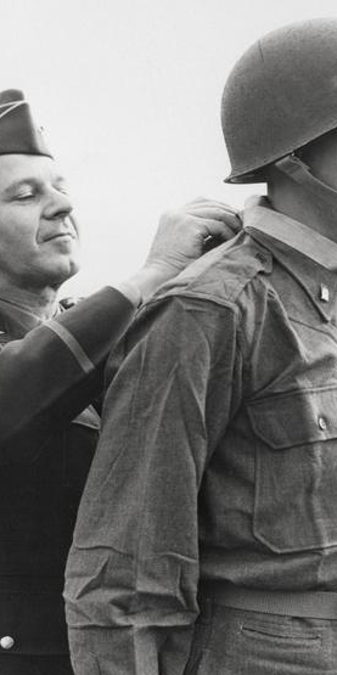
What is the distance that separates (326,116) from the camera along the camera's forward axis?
2.44m

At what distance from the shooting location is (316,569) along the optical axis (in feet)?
7.16

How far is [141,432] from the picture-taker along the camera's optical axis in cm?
219

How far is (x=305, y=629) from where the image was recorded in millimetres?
2193

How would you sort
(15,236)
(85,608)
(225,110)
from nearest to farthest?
(85,608), (225,110), (15,236)

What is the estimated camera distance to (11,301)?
3309 millimetres

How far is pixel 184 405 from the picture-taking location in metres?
2.16

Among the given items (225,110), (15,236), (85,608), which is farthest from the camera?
(15,236)

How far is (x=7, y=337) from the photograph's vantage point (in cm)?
321

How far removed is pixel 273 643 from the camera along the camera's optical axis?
7.18 ft

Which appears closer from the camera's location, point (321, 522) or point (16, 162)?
point (321, 522)

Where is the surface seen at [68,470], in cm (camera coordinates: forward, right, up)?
(306, -31, -41)

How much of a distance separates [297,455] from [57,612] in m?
1.21

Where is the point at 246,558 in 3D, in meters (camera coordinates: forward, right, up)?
(2.22, 0.17, -0.50)

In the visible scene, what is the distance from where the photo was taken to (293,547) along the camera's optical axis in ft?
7.15

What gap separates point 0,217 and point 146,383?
1304 millimetres

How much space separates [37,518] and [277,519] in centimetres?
109

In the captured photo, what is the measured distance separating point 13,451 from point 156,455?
749mm

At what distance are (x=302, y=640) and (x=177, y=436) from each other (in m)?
0.53

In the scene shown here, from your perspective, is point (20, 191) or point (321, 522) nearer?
point (321, 522)

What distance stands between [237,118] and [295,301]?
543mm

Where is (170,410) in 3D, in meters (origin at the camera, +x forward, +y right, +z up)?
(2.16, 0.01, -0.16)
